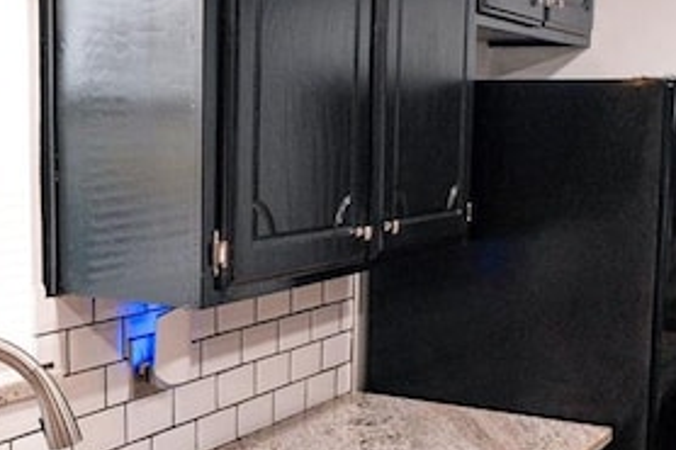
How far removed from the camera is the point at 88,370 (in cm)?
221

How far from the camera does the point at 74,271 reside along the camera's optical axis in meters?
2.09

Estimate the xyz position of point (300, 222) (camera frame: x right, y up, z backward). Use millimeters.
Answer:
(-66, 4, -2187)

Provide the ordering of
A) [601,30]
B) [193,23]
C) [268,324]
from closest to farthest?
[193,23], [268,324], [601,30]

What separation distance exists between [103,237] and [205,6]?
0.42m

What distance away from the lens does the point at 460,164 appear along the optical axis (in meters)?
2.84

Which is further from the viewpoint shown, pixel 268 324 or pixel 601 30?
pixel 601 30

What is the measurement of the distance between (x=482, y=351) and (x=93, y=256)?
125 centimetres

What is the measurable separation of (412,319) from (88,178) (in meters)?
1.27

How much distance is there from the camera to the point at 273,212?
6.91ft

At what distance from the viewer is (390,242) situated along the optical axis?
8.24 ft

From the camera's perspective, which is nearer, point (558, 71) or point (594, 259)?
point (594, 259)

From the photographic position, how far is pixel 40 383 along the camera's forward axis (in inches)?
62.3

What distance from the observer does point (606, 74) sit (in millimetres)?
3807

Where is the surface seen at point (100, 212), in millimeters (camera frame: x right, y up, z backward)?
(-390, 20, -2045)

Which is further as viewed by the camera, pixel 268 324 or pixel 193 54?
pixel 268 324

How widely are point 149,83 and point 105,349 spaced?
55 cm

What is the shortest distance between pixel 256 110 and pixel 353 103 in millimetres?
334

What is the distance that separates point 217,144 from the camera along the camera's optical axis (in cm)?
196

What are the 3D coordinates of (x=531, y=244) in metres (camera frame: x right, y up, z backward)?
(0.45, -0.05, -2.97)

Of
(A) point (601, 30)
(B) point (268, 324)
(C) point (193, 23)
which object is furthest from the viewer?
(A) point (601, 30)

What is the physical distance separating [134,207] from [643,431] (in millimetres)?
1411

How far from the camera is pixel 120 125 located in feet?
6.58
